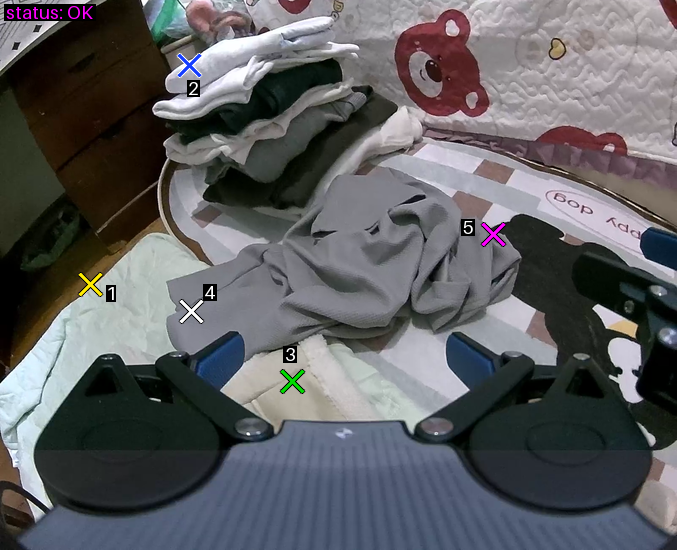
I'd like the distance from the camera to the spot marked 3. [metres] 0.304
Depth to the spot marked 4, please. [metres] 0.376
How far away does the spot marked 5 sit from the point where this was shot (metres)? 0.394
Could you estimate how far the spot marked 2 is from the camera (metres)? 0.397
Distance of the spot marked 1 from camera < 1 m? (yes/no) yes
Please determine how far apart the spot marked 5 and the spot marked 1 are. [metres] 0.853
